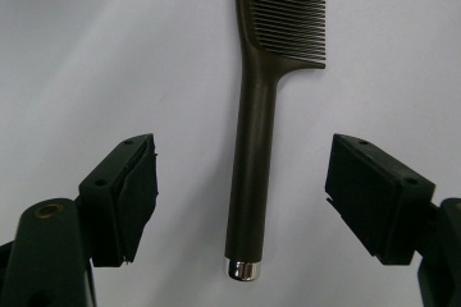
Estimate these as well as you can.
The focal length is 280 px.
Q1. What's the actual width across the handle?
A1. About 0.7 in

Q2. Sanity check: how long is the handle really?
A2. About 4.1 in

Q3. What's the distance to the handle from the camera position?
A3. About 5.5 in

